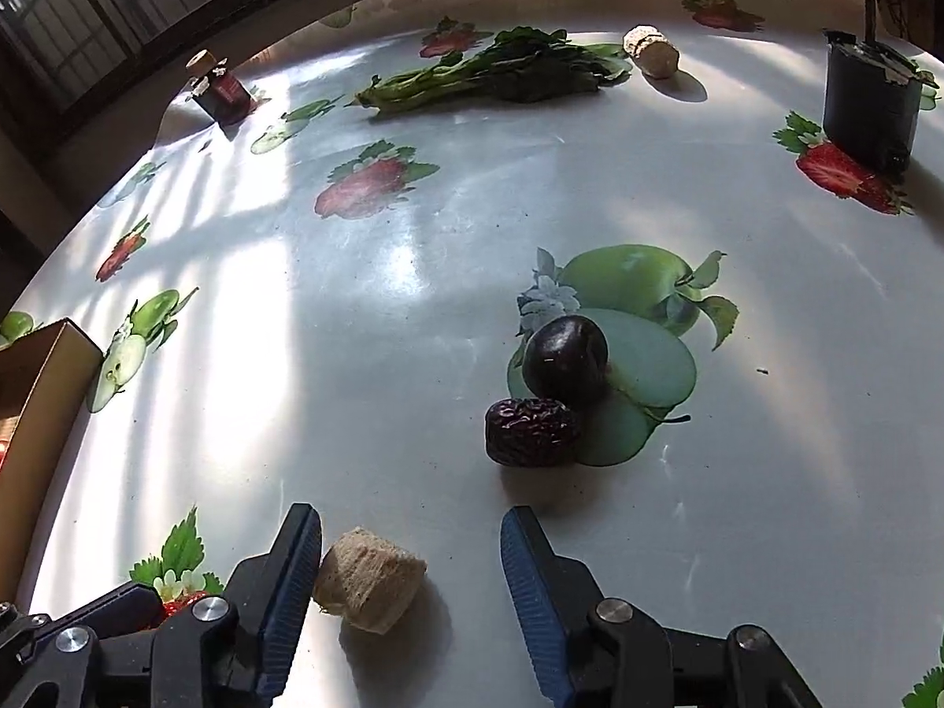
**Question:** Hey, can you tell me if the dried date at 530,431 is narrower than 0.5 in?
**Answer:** No.

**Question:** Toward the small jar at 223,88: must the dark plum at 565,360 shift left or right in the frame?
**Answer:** Left.

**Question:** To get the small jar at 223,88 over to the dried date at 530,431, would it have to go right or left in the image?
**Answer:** Right.

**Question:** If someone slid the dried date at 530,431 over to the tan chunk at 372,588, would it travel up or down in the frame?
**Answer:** Down.

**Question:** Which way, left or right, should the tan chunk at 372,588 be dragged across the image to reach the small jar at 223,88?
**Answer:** Left.

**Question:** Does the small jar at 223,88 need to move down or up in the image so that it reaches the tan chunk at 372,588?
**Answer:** Down.

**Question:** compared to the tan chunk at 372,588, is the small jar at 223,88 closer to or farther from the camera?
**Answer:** Farther.

